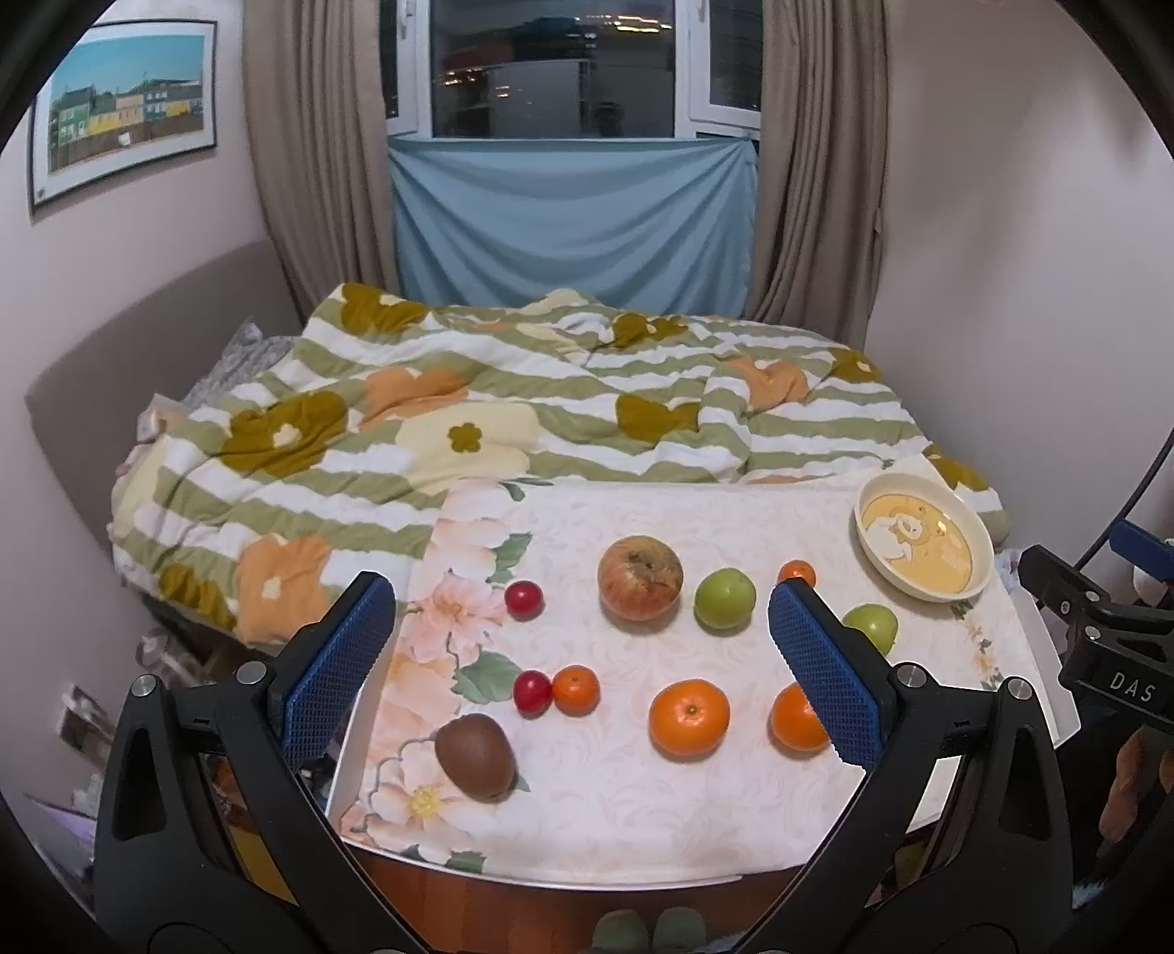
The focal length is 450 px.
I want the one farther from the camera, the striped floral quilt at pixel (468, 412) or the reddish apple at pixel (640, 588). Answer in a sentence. Between the reddish apple at pixel (640, 588) and the striped floral quilt at pixel (468, 412), the one that lies farther from the camera is the striped floral quilt.
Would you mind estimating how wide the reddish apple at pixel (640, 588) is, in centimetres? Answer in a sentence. The span of the reddish apple at pixel (640, 588) from edge to edge is 7.0 cm.
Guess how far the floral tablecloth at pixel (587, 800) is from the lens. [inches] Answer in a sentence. The estimated depth of the floral tablecloth at pixel (587, 800) from the camera is 9.7 in.
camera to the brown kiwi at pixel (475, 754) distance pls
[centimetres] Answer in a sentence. The brown kiwi at pixel (475, 754) lies at roughly 23.9 cm from the camera.
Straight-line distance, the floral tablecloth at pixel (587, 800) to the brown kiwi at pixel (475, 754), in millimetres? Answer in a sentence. A straight line from the floral tablecloth at pixel (587, 800) to the brown kiwi at pixel (475, 754) would be 87 mm long.
